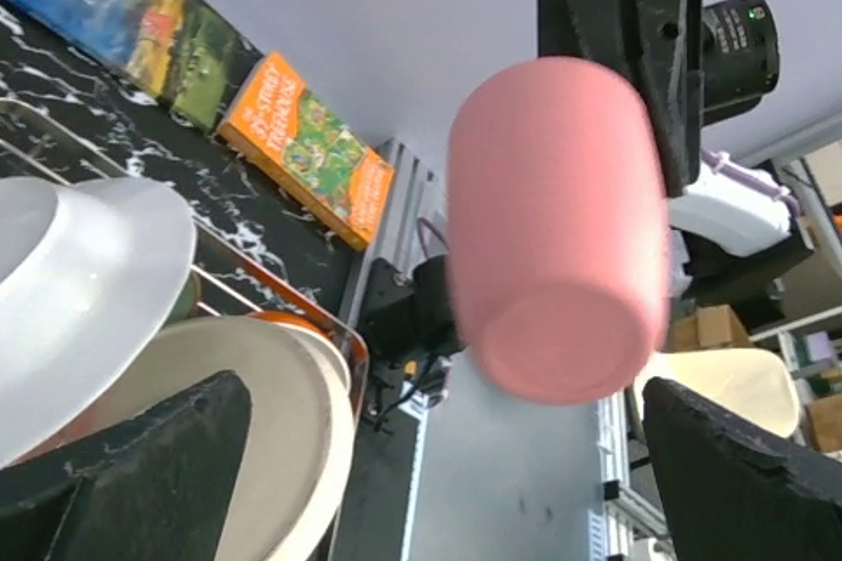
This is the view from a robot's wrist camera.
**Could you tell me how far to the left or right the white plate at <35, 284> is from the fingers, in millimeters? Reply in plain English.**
In the left-right direction, the white plate at <35, 284> is displaced from the claw by 179 millimeters to the left.

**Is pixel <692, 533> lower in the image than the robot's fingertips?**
Yes.

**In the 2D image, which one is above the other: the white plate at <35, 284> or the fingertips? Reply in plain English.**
The white plate at <35, 284> appears above the fingertips in the 2D image.

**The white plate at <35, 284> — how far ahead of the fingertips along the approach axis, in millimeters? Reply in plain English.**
The fingertips would draw even with the white plate at <35, 284> after a forward move of 108 millimeters.

